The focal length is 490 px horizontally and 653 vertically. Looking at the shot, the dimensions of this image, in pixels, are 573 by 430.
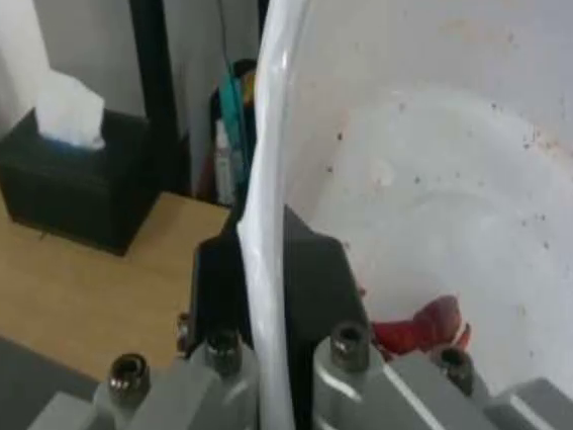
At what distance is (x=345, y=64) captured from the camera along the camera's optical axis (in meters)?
0.180

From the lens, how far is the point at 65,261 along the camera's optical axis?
2.118 feet

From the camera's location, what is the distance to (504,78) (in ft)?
0.675

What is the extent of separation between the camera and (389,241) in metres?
0.201

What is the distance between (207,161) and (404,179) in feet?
3.136

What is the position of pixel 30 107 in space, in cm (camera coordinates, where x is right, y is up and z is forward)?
(-41.9, 13.1, 75.2)

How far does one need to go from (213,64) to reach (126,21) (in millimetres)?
346

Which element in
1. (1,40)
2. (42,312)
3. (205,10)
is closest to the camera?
(42,312)

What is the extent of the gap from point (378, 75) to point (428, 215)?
0.047 m

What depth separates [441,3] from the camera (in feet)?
0.611

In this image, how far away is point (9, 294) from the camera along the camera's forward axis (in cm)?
60.7

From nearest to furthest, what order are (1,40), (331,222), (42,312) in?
(331,222), (42,312), (1,40)

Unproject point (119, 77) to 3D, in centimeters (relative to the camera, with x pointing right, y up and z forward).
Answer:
(-29.7, 18.3, 83.8)

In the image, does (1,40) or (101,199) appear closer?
(101,199)

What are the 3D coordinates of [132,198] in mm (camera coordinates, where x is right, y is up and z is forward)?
(-212, 16, 656)

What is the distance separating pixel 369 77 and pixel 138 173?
0.526 metres

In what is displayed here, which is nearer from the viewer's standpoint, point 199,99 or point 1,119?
point 1,119

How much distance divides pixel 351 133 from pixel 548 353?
0.099 metres

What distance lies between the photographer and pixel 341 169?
19.4 cm

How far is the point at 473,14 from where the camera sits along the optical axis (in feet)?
0.631

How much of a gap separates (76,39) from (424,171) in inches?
26.65

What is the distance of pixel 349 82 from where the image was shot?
7.32 inches

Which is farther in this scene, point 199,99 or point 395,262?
point 199,99
